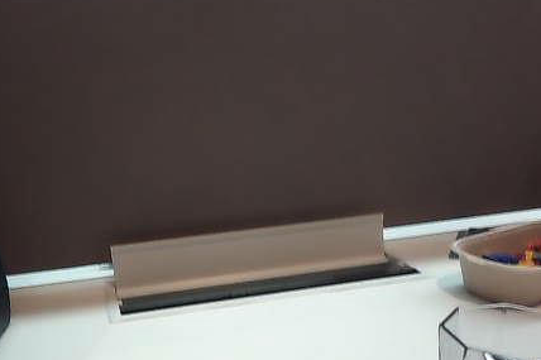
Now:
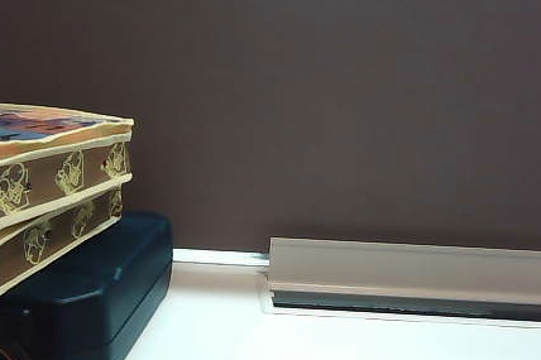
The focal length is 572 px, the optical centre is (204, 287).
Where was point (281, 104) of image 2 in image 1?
[92, 114]
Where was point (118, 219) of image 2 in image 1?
out of view
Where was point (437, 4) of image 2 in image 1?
[219, 2]
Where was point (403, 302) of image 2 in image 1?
[245, 286]
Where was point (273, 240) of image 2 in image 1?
[114, 248]
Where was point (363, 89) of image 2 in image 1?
[168, 90]
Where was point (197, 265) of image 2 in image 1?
[40, 288]
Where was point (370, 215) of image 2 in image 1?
[203, 209]
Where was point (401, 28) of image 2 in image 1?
[191, 28]
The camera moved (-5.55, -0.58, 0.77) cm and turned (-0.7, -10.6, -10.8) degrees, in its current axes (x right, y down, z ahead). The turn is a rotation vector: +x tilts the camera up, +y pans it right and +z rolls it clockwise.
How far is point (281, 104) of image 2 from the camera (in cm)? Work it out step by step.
In image 1: (92, 114)
Lens distortion: small
Without the rotation = (92, 114) rotated by (0.7, 10.6, 10.8) degrees = (233, 101)
Shift in x = 233 - 281 = -48 px
Pixels from centre = 233 - 204 = 29 px
Depth = (focal length * move right - pixels from centre * move ahead) / shift = (572 * (-5.55) - 29 * 0.77) / (-48) = (-3174.6 - 22.33) / (-48) = -3196.93 / (-48) = 66.6 cm
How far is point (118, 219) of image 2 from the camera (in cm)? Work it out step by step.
In image 1: out of view, so can't triangulate
Estimated depth: about 59.6 cm
